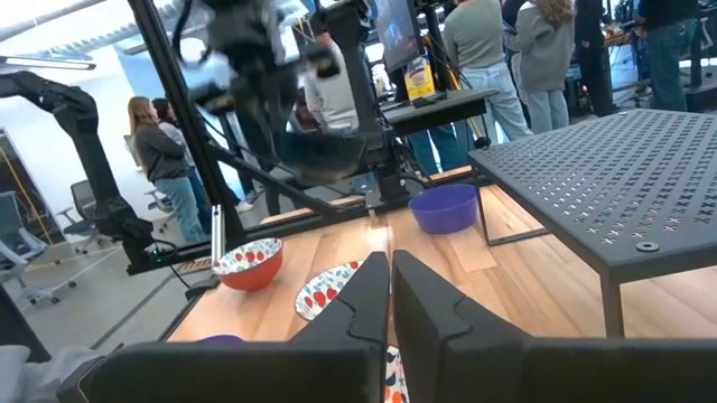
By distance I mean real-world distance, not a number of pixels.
Straight-line distance, the spot at pixel (151,113) to the spot at pixel (373,91): 2.59 m.
The camera sees the spot at pixel (151,113) at a depth of 2.73 m.
The depth at the spot at pixel (174,169) is 2.92 m.
The range from the camera to the spot at pixel (373,91) is 0.73 m.
Out of the spot at pixel (688,189) and the spot at pixel (159,157), the one further from the camera is the spot at pixel (159,157).
From where the picture was taken, the spot at pixel (120,239) is about 0.82 m away.
